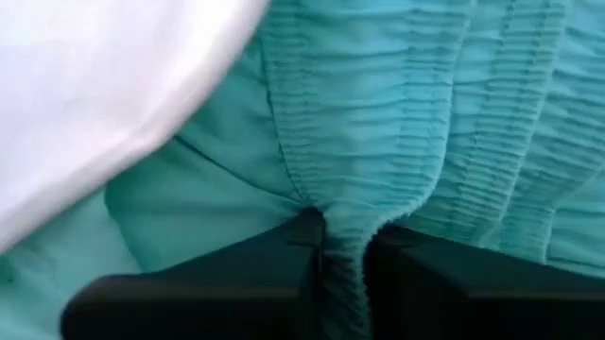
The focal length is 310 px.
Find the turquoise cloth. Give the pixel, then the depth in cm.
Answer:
[454, 112], 7.9 cm

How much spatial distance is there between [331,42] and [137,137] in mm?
50

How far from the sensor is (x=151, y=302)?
0.03 metres

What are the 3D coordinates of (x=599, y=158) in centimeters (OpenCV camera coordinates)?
(7.6, -0.4, 7.8)

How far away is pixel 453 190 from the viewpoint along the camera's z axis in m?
0.08

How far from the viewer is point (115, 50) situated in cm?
6.6

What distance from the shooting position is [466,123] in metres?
0.08

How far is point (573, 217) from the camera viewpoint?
0.09 meters

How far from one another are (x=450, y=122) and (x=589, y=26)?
0.04 meters

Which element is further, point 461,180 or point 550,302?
point 461,180

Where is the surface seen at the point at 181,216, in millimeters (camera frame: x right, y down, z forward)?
(-33, 12, 83)

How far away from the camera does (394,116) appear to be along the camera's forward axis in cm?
7.7

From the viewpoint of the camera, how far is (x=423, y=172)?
0.257 feet

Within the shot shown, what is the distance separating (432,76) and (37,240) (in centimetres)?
10.5

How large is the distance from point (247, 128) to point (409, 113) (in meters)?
0.04

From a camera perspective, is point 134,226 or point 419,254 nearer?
point 419,254

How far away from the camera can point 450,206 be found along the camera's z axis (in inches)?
3.30
